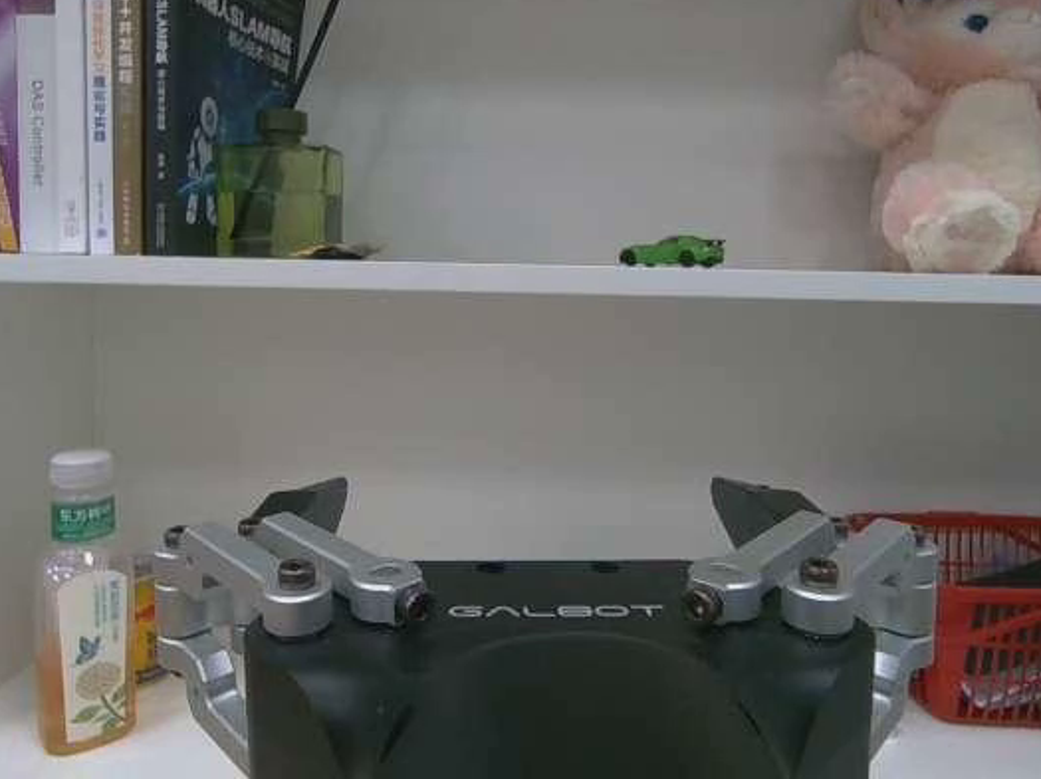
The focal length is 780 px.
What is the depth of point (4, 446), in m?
0.621
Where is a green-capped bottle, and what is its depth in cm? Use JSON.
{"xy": [84, 631], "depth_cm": 53.6}
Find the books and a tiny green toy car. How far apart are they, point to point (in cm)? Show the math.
Books: pixel (133, 74), depth ≈ 54.7 cm
Tiny green toy car: pixel (671, 248), depth ≈ 59.6 cm
Offset across the image ≈ 40.7 cm
Depth offset = 59.6 − 54.7 = 4.9 cm
Straight-line distance = √(offset across the image² + depth offset²) = √(40.7² + 4.9²) = 41.0 cm
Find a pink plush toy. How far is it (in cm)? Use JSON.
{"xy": [974, 125], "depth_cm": 60.9}
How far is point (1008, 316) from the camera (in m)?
0.741
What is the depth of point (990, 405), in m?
0.747
